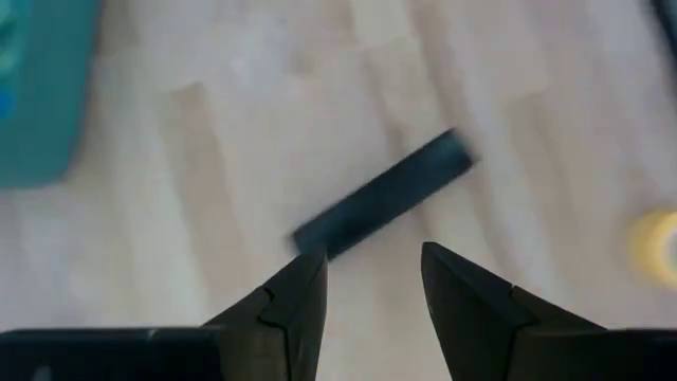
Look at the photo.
**Question:** camera to the spot at (x=107, y=224) distance pls
A) 22 in
B) 6 in
C) 41 in
D) 12 in
**Answer:** D)

**Question:** distance from camera to the spot at (x=109, y=140)?
A) 6 in
B) 17 in
C) 12 in
D) 8 in
**Answer:** C)

**Question:** Give the depth of the spot at (x=587, y=38) relative to the camera.
A) 11 in
B) 8 in
C) 4 in
D) 5 in
**Answer:** A)

**Question:** please estimate depth for the spot at (x=215, y=181)
A) 12 in
B) 5 in
C) 25 in
**Answer:** A)

